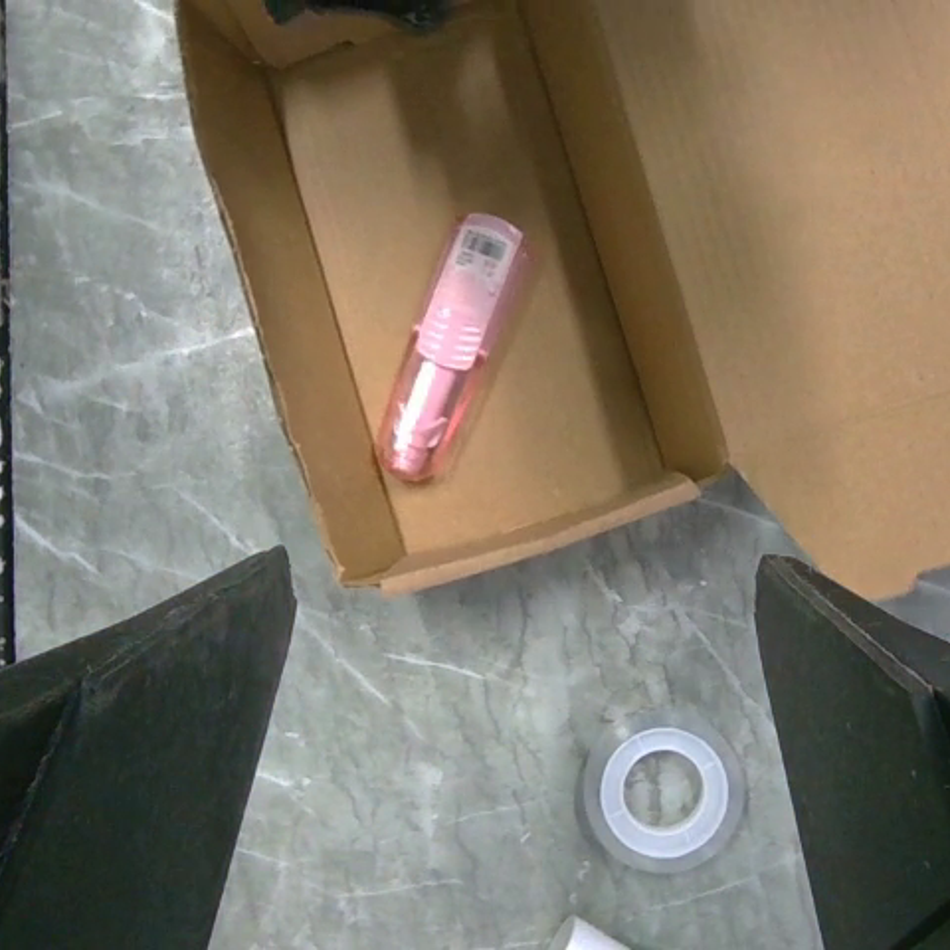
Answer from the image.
Reading this photo left to right like a line of text, which comes first, the pink translucent tube or the tape roll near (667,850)?
the pink translucent tube
If the camera photo were rotated 180 degrees, which side of the pink translucent tube would the tape roll appear on: left or right?
left
For someone being photographed and looking back at this camera, is the box near (883,206) on their left or right?
left
If detections are sorted by top-left-origin y in descending order, which comes first, the tape roll or the pink translucent tube?
the tape roll
